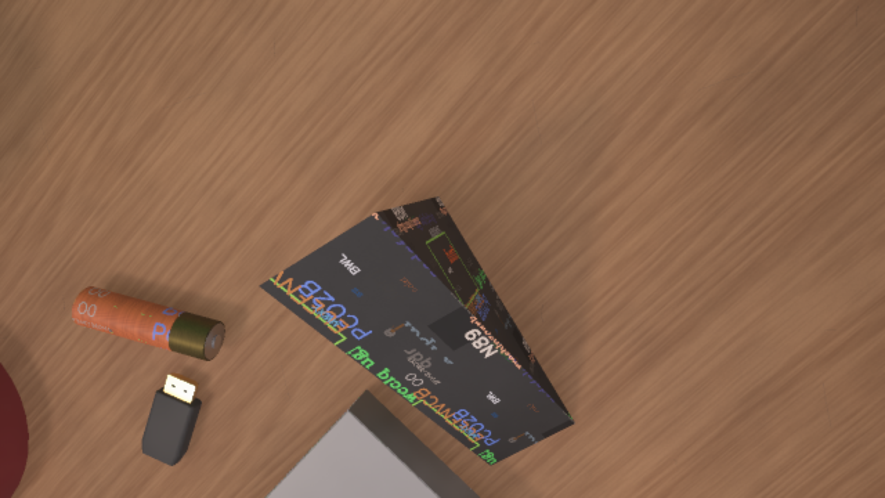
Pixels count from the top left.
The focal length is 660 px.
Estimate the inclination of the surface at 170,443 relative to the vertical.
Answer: ~89°.
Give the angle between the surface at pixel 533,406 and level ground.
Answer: ~40°.
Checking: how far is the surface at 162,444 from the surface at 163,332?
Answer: ~5.7 centimeters.
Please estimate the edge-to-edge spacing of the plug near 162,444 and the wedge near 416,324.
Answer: ~9.9 centimeters.
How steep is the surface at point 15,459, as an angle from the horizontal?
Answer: ~90°.
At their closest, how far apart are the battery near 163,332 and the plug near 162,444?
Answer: ~1.3 centimeters.
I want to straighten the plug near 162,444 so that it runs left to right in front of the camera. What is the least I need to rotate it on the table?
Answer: ~70°.
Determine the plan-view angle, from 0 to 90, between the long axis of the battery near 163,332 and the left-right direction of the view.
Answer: ~12°.
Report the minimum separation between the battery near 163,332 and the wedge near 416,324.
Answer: ~7.1 centimeters.
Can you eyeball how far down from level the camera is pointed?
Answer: ~77°.
